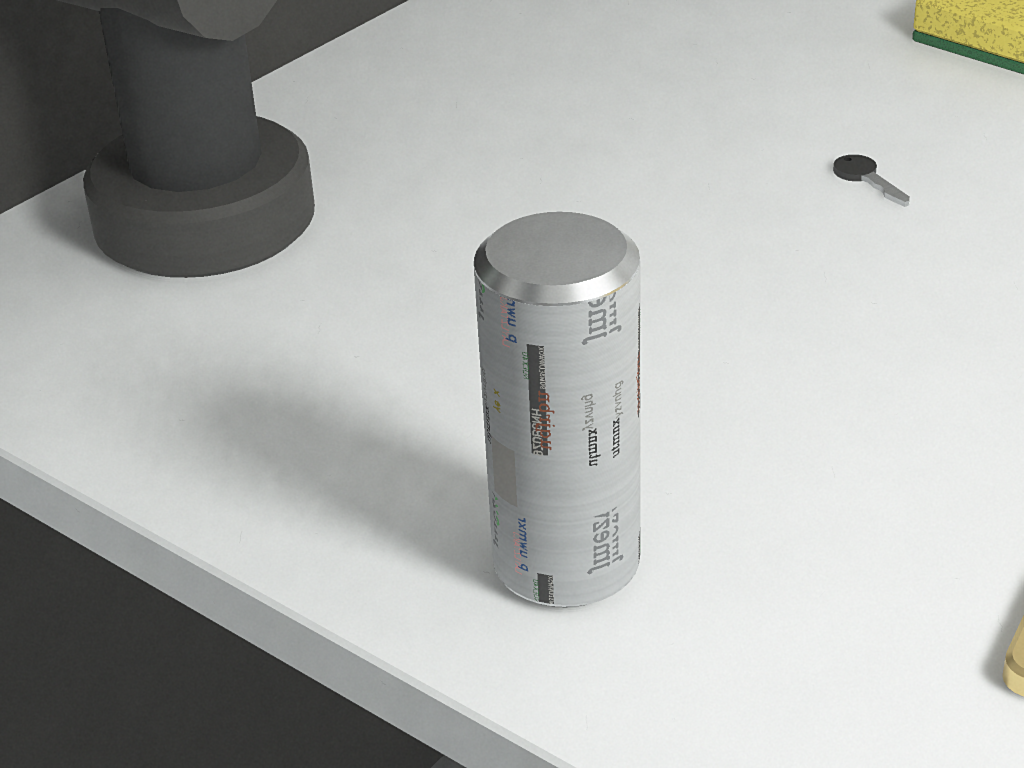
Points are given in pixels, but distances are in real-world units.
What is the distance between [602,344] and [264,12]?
0.299 m

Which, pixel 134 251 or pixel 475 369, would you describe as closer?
pixel 475 369

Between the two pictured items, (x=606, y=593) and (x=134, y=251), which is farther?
(x=134, y=251)

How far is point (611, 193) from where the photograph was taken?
0.851 m

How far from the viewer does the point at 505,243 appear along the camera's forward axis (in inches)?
21.93

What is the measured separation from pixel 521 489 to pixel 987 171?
0.380m

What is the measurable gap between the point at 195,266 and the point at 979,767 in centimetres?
42.1

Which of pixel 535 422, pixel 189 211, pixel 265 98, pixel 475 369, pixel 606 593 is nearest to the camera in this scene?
pixel 535 422

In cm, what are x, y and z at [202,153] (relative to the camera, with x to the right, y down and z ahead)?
(-14.0, -10.4, 78.8)

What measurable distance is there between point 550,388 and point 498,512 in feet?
0.215

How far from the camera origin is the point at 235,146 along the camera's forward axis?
2.617 ft

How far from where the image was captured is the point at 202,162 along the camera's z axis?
79.1 centimetres

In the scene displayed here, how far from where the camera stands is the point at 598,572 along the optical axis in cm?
60.2

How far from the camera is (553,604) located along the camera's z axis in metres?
0.608

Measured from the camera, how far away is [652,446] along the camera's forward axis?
0.686 metres

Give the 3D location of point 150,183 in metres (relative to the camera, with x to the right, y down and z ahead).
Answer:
(-0.166, -0.092, 0.801)

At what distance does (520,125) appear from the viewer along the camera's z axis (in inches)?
35.94

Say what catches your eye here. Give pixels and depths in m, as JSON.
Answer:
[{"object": "can", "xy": [561, 405], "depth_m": 0.557}]
